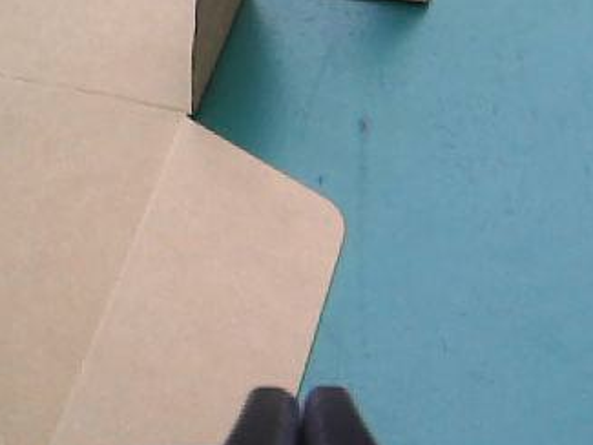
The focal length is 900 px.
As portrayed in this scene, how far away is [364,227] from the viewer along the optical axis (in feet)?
1.42

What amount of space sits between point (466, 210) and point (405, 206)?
1.12 inches

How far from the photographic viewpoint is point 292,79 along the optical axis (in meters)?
0.47

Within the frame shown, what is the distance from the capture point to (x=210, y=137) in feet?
1.52

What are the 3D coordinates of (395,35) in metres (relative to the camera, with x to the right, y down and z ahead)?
(0.053, -0.100, 0.481)

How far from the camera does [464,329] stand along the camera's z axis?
1.332 feet

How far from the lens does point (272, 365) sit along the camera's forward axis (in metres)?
0.41

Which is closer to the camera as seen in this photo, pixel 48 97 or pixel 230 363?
pixel 230 363

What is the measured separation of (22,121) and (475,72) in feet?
0.79

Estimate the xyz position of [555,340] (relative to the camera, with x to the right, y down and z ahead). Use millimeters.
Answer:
(114, 52, 400)

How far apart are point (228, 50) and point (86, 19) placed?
0.284ft

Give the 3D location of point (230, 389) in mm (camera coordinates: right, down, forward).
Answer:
(-29, 75, 405)

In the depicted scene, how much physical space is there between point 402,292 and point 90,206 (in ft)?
0.53

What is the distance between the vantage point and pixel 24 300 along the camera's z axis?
434 mm

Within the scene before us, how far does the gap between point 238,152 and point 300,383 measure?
0.412 feet

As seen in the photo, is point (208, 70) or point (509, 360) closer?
point (509, 360)

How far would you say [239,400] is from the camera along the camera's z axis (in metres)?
0.40

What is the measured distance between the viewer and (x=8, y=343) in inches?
16.75

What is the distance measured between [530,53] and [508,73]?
1.7cm

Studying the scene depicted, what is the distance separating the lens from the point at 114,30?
50.3 centimetres

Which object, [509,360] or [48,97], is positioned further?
[48,97]
